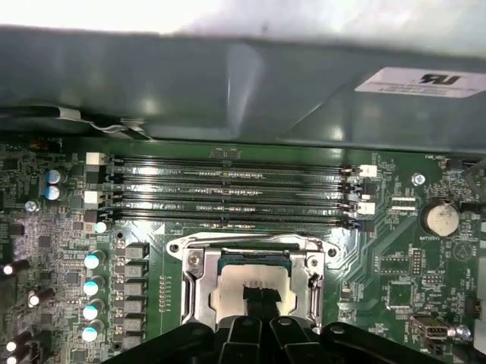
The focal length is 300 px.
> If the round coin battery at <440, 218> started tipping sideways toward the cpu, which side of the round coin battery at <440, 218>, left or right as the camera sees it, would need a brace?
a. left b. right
a
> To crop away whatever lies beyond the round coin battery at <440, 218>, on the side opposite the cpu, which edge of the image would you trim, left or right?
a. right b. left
a
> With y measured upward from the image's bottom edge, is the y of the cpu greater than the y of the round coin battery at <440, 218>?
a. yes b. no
b
